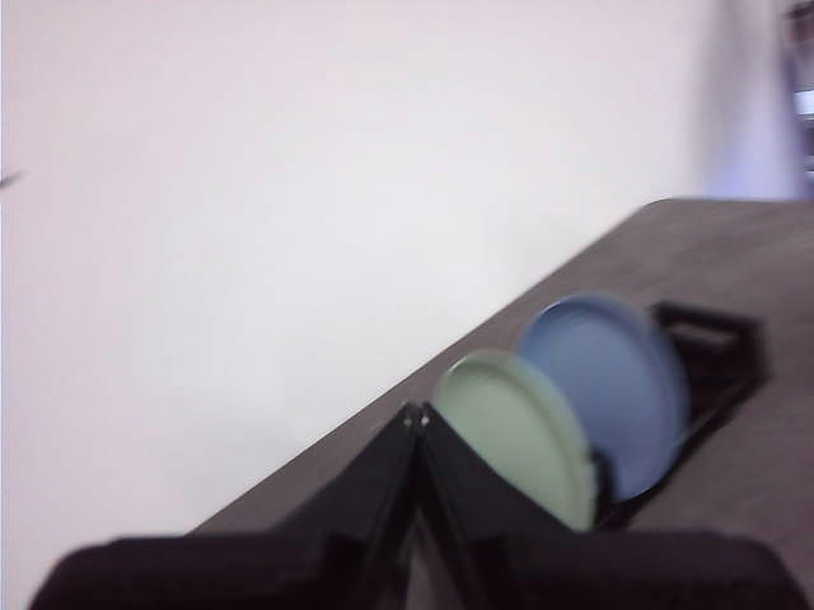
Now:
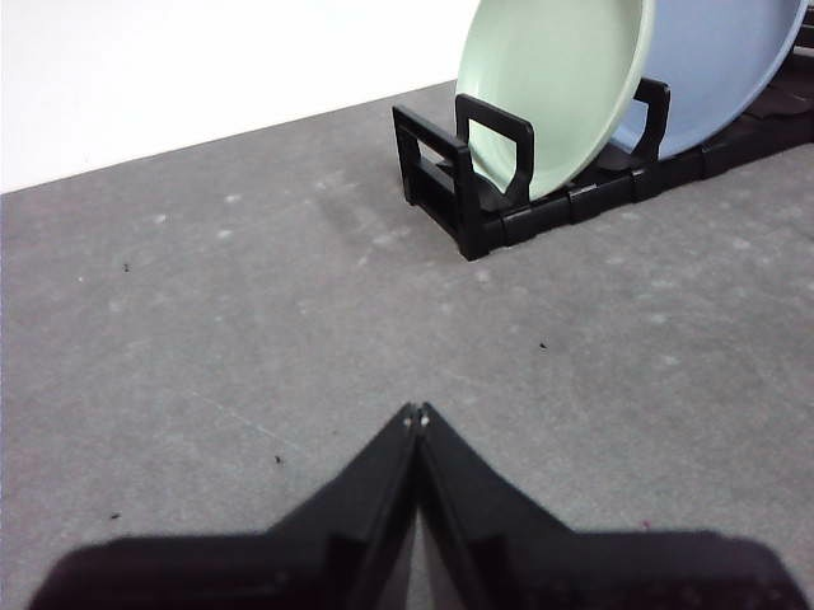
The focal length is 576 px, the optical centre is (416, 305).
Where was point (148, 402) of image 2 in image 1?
out of view
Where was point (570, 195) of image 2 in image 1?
hidden
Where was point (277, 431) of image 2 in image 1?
out of view
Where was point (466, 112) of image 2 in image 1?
hidden
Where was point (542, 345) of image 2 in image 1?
out of view
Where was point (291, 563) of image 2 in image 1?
on the gripper
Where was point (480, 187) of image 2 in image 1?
hidden
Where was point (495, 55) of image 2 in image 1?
hidden
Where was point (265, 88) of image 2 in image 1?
[250, 461]
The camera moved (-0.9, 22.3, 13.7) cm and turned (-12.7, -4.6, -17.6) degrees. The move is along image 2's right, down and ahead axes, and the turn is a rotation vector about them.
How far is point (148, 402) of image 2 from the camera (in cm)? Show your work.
Match in image 1: out of view, so can't triangulate
Depth by eye ≈ 31.3 cm
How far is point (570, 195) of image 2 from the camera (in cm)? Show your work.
Match in image 1: hidden, so can't triangulate
Depth by eye ≈ 39.9 cm
